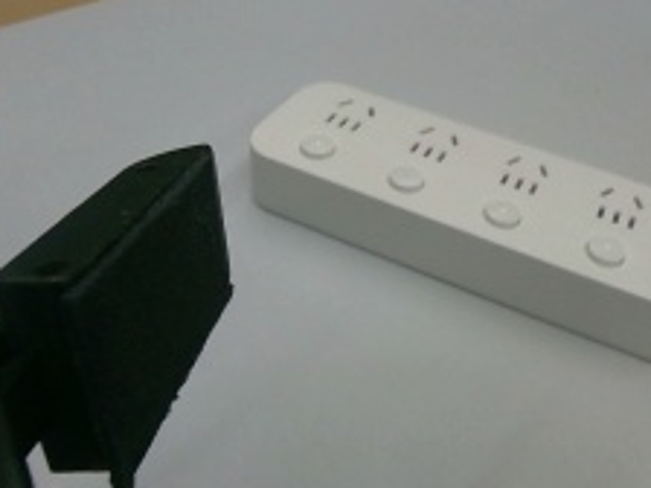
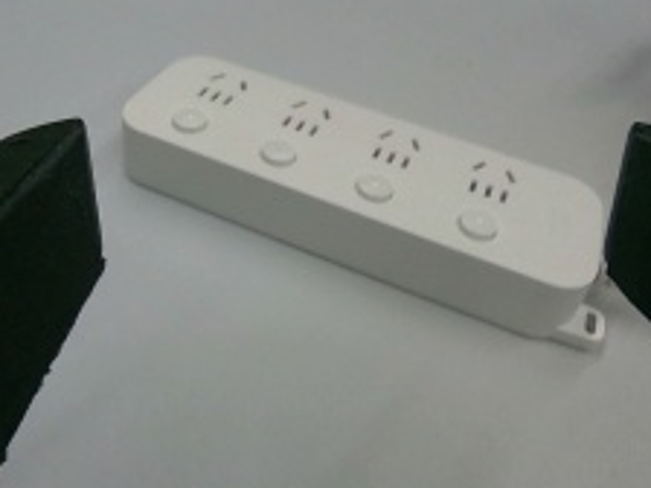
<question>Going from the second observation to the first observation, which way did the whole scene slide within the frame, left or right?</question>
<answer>right</answer>
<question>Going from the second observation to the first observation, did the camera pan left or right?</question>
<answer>left</answer>
